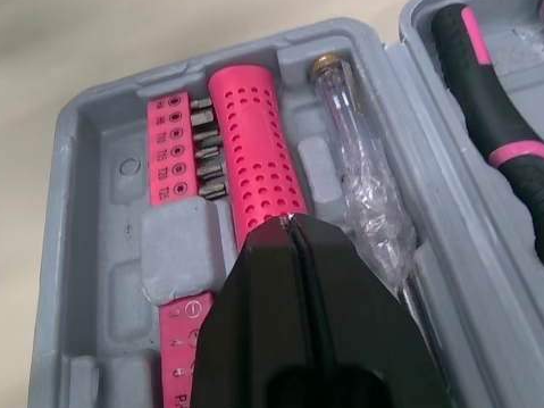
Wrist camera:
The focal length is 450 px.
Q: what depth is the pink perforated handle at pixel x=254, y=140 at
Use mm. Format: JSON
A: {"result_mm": 138}
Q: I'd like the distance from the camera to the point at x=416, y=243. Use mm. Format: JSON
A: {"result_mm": 121}
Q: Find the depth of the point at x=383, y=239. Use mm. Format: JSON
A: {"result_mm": 123}
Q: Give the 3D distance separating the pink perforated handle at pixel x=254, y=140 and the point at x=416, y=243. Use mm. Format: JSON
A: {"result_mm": 55}
